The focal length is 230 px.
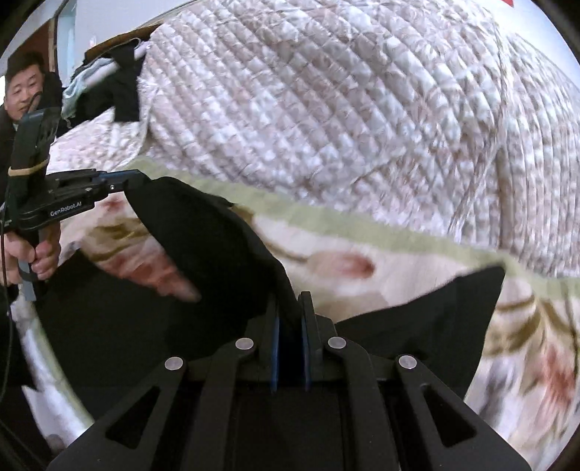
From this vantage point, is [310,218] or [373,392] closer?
[373,392]

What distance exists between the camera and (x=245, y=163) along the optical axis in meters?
0.451

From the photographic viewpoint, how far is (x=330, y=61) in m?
0.287

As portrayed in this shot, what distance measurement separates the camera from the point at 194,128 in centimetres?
45.1

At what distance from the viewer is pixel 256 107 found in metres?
0.399

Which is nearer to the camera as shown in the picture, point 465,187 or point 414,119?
point 414,119

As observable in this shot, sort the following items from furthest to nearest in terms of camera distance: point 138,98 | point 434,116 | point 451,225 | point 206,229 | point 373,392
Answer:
point 138,98 → point 451,225 → point 434,116 → point 206,229 → point 373,392

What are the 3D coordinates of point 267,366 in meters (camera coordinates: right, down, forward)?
(-0.007, 0.043, 0.066)

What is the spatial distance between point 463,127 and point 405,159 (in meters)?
0.117

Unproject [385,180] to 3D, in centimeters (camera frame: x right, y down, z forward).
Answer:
(16.9, -9.7, 37.2)

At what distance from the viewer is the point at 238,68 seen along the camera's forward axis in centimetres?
36.8

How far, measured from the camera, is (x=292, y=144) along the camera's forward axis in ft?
1.328

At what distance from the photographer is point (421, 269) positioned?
288mm

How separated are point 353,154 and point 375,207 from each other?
11.3 cm

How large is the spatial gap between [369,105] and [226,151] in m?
0.302

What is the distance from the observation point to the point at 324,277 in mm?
295

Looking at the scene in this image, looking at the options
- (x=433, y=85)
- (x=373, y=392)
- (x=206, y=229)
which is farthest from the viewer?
(x=433, y=85)

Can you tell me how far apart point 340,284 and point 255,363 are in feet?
0.757

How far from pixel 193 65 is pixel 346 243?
0.510 metres

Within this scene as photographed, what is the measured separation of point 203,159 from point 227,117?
11.6 centimetres

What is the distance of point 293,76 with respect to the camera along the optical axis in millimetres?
341

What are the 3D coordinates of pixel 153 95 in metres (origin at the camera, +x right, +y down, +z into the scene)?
(-0.350, -0.364, 0.429)

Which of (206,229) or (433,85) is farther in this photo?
(433,85)
